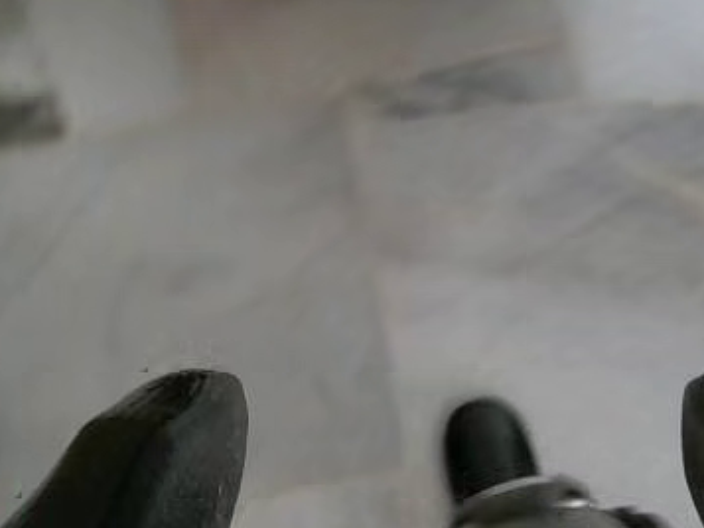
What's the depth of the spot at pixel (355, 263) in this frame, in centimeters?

66.6

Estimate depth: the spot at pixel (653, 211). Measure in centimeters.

63.6

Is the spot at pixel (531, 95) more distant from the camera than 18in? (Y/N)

Y

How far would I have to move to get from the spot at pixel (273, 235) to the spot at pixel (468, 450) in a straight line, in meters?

0.242

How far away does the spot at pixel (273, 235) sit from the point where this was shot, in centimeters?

68.0

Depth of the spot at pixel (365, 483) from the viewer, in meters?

0.639

